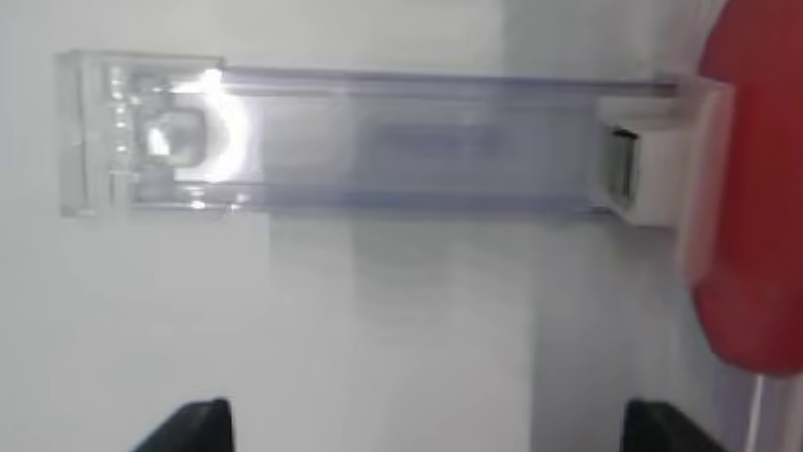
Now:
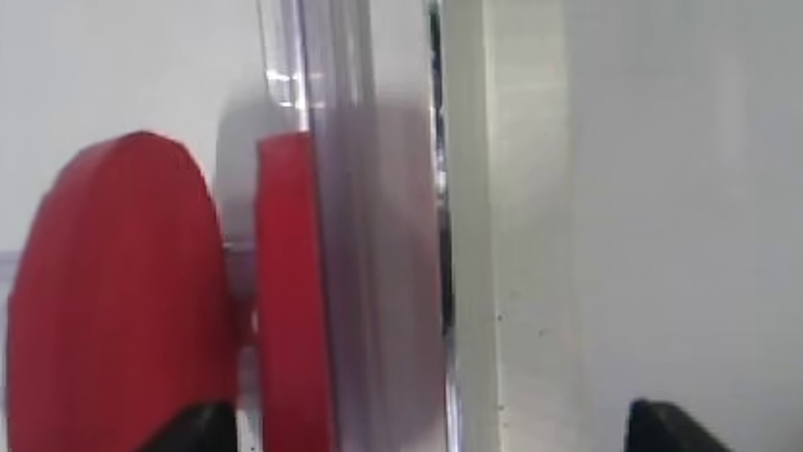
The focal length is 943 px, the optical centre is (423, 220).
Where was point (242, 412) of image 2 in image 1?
[678, 235]
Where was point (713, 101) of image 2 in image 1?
out of view
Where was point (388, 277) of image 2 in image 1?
out of view
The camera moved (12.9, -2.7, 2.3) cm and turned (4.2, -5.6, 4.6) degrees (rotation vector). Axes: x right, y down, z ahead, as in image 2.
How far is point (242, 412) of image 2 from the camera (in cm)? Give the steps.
Match in image 1: (678, 235)
Lens distortion: small
With the camera's turn undone = (678, 235) rotated by (-4.2, 5.6, -4.6) degrees = (784, 281)
Parallax in x = 784 − 242 = 542 px
Pixels from centre = 784 − 423 = 361 px
Depth = (focal length × move right − pixels from centre × move ahead) ÷ parallax = (943 × 12.9 − 361 × 2.3) ÷ 542 = (12164.7 − 830.3) ÷ 542 = 11334.4 ÷ 542 = 20.9 cm
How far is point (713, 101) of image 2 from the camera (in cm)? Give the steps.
Match in image 1: out of view, so can't triangulate
Estimated depth ≈ 19.0 cm
